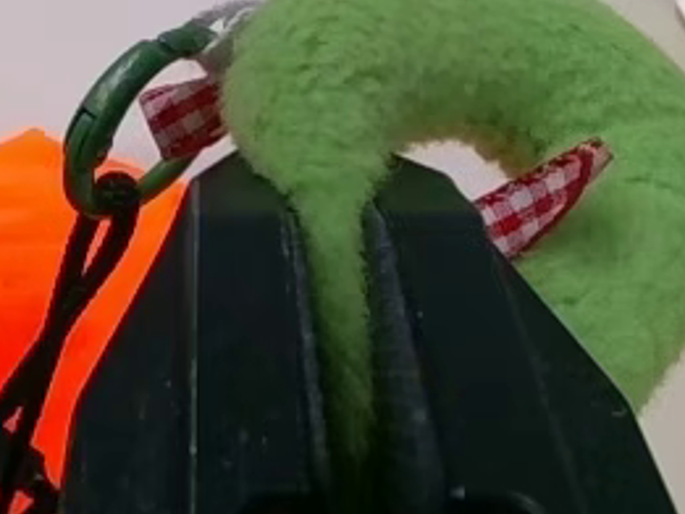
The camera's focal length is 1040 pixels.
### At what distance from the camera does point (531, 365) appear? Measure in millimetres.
Approximately 70 mm.

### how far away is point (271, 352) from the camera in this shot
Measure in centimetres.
7 cm, roughly.

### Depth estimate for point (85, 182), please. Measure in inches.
Roughly 4 in from the viewpoint.

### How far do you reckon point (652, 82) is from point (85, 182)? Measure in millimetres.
I get 53 mm.

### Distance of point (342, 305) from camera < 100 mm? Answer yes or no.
yes

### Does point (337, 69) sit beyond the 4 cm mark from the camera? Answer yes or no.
yes

